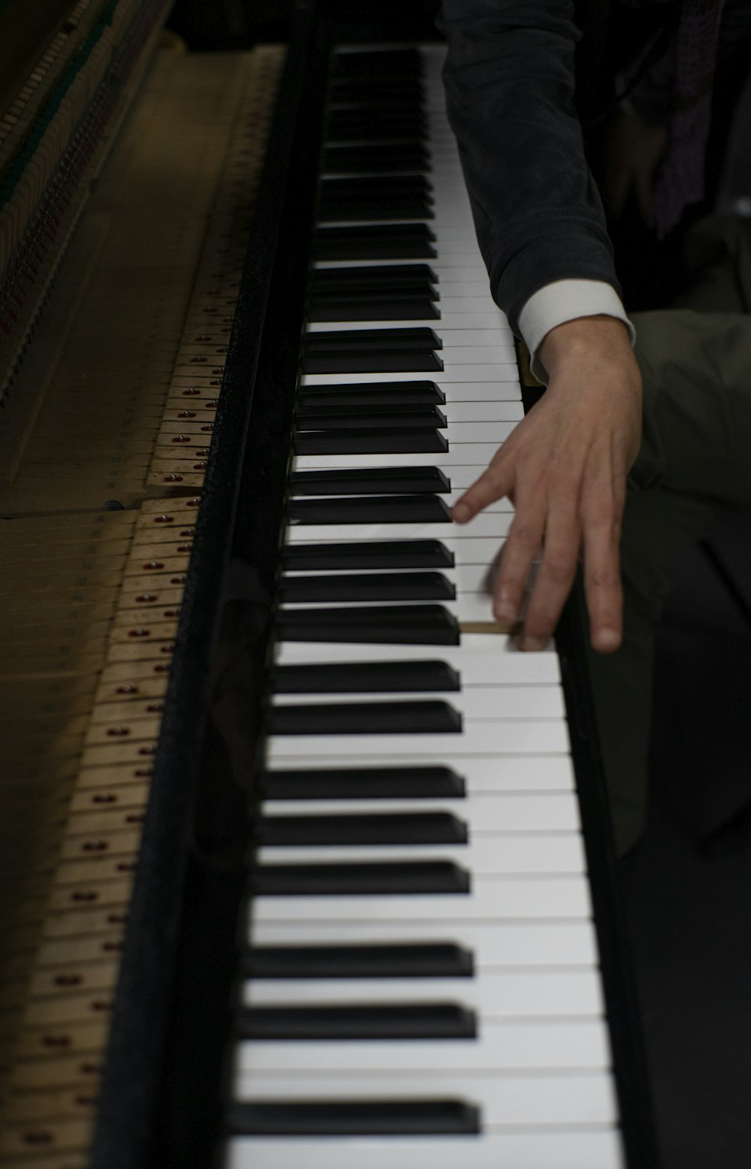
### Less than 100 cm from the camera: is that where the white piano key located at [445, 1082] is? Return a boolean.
True

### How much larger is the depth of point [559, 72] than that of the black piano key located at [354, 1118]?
27.6 cm.

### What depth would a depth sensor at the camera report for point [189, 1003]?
62.2 cm.

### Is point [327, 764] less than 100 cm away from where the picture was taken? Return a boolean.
True

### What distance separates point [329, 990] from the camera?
63.4 cm.

